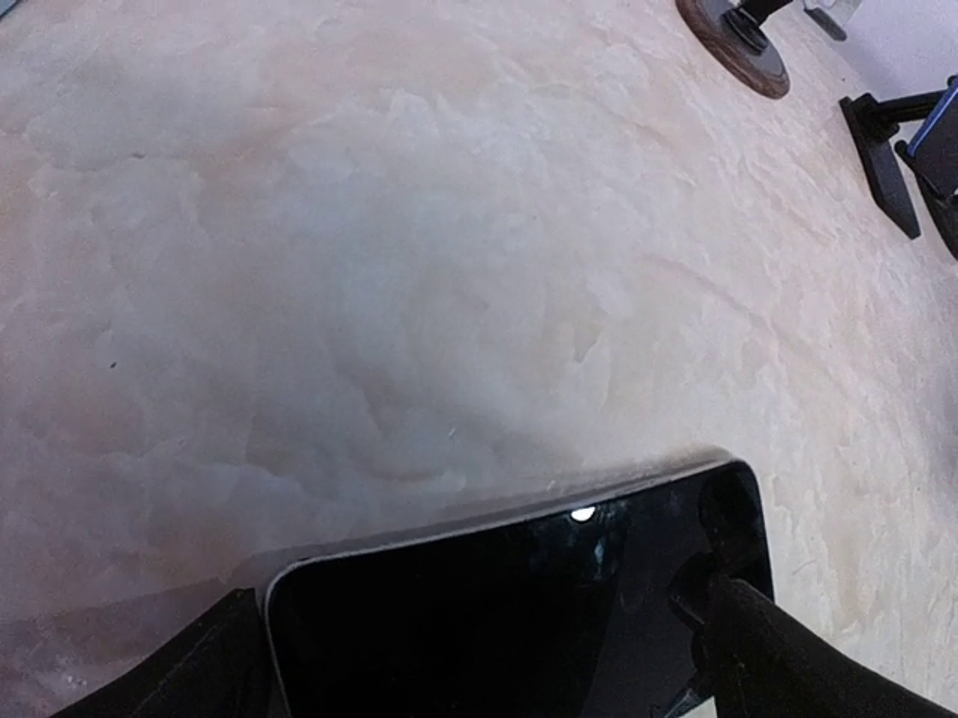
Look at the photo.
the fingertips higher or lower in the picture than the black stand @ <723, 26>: Lower.
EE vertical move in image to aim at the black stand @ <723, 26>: Up.
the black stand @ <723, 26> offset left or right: 14 centimeters to the right.
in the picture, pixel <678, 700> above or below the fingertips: Below.
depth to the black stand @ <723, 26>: 25 centimeters.
